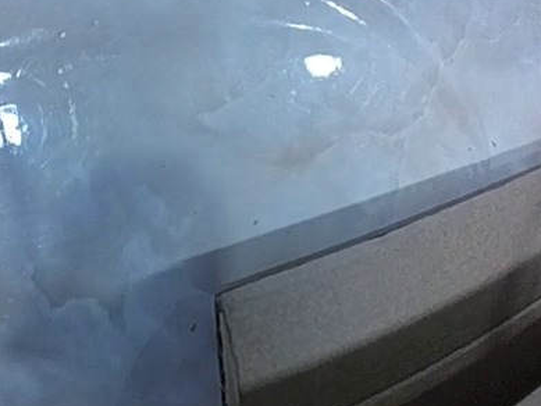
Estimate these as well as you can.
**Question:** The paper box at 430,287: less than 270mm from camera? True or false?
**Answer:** true

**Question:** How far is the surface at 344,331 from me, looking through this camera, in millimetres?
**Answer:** About 128mm.

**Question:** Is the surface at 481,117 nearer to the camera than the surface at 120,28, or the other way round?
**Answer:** The surface at 120,28 is nearer.

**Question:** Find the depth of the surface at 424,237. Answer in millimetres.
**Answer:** 137mm from the camera.

